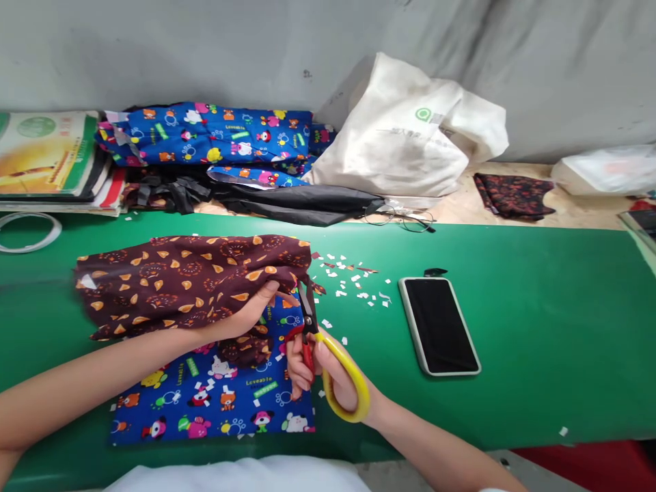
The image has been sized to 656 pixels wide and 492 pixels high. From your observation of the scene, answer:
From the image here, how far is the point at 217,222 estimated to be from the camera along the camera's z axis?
32.5 cm

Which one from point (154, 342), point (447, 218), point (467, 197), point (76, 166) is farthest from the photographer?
point (467, 197)

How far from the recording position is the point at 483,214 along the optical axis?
526mm

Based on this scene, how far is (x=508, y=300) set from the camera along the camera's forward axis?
1.442ft

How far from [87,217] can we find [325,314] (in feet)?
1.35

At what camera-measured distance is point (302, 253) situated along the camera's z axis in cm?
21.9

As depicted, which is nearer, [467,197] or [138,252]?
[138,252]

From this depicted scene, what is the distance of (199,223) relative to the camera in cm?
31.4

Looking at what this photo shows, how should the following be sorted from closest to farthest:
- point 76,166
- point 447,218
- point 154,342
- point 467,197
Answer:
point 154,342
point 76,166
point 447,218
point 467,197

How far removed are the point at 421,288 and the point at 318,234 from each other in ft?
0.62

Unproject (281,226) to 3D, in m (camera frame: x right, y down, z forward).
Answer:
(-0.078, -0.045, 0.363)

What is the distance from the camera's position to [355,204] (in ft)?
1.26

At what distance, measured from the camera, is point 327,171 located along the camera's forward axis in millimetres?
366

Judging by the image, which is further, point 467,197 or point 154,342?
point 467,197

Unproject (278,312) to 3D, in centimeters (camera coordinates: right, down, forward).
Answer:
(-6.4, 11.7, 28.3)

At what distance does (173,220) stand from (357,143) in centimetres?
32.5

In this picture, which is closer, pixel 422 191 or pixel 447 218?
pixel 422 191

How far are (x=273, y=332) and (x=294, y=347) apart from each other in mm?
50

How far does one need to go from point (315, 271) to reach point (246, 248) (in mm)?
131

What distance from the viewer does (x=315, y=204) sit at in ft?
1.20

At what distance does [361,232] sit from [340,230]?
1.49 inches

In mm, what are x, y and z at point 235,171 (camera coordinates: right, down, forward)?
(-140, -153, 311)

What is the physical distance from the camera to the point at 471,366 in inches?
14.05
